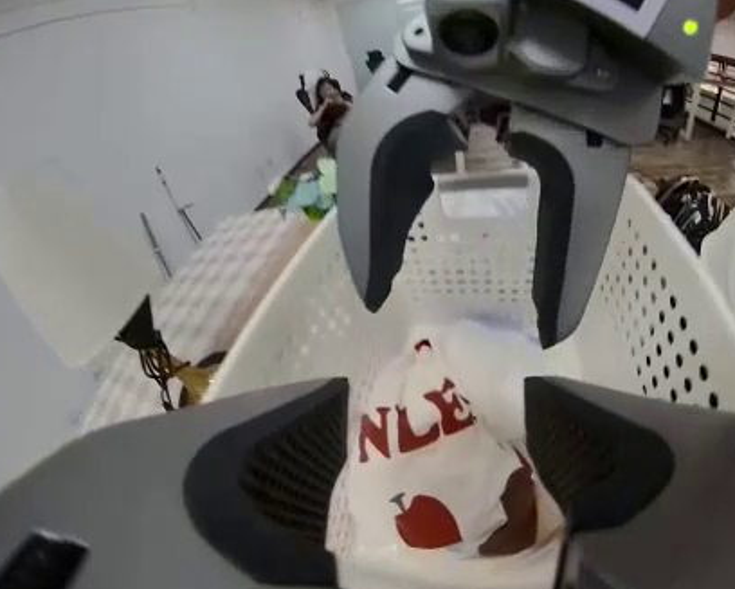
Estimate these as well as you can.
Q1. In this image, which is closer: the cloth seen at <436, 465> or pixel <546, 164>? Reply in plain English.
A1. Closer: pixel <546, 164>

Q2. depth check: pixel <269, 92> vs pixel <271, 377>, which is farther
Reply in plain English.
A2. That's pixel <269, 92>.

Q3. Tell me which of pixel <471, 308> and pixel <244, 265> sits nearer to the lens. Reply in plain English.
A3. The nearer one is pixel <471, 308>.

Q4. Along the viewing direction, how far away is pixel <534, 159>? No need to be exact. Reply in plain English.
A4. Estimated at 4 inches.

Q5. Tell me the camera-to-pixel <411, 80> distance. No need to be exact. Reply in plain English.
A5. Depth: 4 inches.

